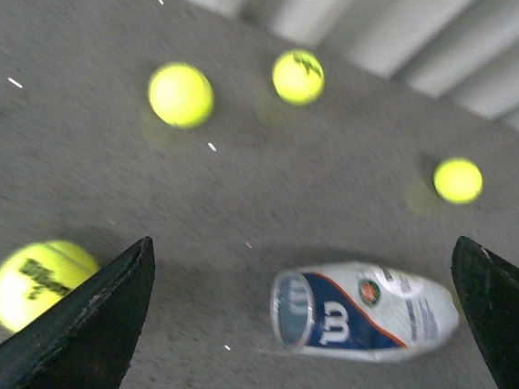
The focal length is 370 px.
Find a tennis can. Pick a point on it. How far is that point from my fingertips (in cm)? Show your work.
Where the fingertips would meet: at (297, 252), depth ≈ 10.2 cm
Tennis can: at (365, 311), depth ≈ 33.9 cm
Ahead = object depth - fingertip depth = 33.9 - 10.2 = 23.7 cm
Right of the fingertips ≈ 8.4 cm
Down from the fingertips ≈ 10.6 cm
Distance = √(ahead² + right² + down²) = √(23.7² + 8.4² + 10.6²) = 27.3 cm
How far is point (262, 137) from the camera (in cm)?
47.9
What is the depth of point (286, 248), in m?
0.42
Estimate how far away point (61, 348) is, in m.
0.06
